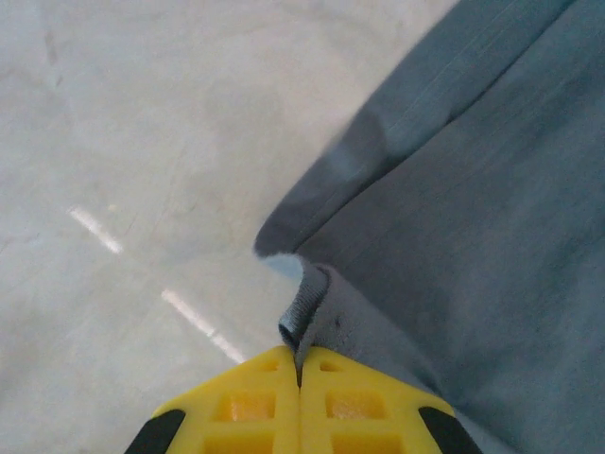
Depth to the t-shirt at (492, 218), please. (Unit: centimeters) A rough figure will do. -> 17 centimeters
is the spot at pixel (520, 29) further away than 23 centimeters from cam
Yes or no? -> no
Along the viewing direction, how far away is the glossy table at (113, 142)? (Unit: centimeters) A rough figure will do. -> 14 centimeters
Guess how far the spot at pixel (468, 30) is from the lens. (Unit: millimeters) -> 149 millimeters
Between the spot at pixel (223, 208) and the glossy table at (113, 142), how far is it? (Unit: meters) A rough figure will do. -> 0.05 meters
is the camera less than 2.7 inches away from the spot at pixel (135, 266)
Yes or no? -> no
